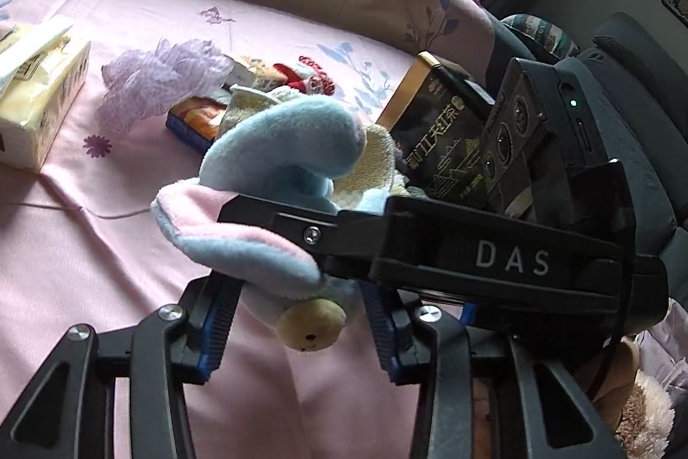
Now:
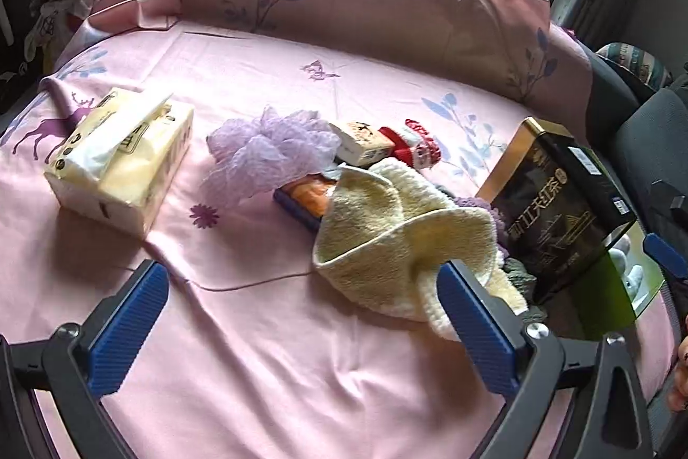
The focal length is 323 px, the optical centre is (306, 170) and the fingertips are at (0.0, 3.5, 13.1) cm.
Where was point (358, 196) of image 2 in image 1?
[249, 114]
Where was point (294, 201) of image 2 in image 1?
[187, 126]
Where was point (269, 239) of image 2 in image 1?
[161, 165]
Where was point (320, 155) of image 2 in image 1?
[212, 76]
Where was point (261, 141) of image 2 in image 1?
[155, 61]
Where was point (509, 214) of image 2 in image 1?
[406, 145]
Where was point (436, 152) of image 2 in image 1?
[330, 85]
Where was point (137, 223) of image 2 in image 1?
[32, 152]
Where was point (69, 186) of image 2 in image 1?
out of view
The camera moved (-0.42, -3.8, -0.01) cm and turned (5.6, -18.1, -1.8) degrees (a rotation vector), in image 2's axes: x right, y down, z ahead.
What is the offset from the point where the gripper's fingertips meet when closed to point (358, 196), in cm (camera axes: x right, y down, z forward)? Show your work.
In image 1: (249, 114)
Lens distortion: small
Corrected for the turn = (249, 114) rotated by (-5.6, 18.1, 1.8) degrees = (353, 146)
Parallax in y = 146 - 196 = -50 px
Pixels from centre = 146 - 170 = -24 px
Depth = (focal length * move down - pixels from centre * move ahead) / parallax = (323 * (-3.8) - (-24) * (-0.01)) / (-50) = (-1227.4 - 0.24) / (-50) = -1227.64 / (-50) = 24.6 cm
Right of the camera = (x - centre x) * depth / focal length = (358 - 306) * 24.6 / 323 = 4.0 cm
Down from the camera = (y - centre y) * depth / focal length = (196 - 170) * 24.6 / 323 = 2.0 cm
From the fingertips = (right, down, depth) - fingertips = (4.0, 2.0, 24.6) - (0.0, 3.5, 13.1) = (4.0, -1.5, 11.5) cm
If I closed now, would that point be between the fingertips? no
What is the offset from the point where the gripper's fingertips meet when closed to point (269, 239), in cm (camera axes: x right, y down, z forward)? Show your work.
In image 1: (161, 165)
Lens distortion: small
Corrected for the turn = (161, 165) rotated by (-5.6, 18.1, 1.8) degrees = (271, 193)
Parallax in y = 193 - 239 = -46 px
Pixels from centre = 193 - 170 = 23 px
Depth = (focal length * move down - pixels from centre * move ahead) / parallax = (323 * (-3.8) - 23 * (-0.01)) / (-46) = (-1227.4 - (-0.23)) / (-46) = -1227.17 / (-46) = 26.7 cm
Right of the camera = (x - centre x) * depth / focal length = (269 - 306) * 26.7 / 323 = -3.1 cm
Down from the camera = (y - centre y) * depth / focal length = (239 - 170) * 26.7 / 323 = 5.7 cm
From the fingertips = (right, down, depth) - fingertips = (-3.1, 5.7, 26.7) - (0.0, 3.5, 13.1) = (-3.1, 2.2, 13.6) cm
If I closed now, would that point be between the fingertips? no
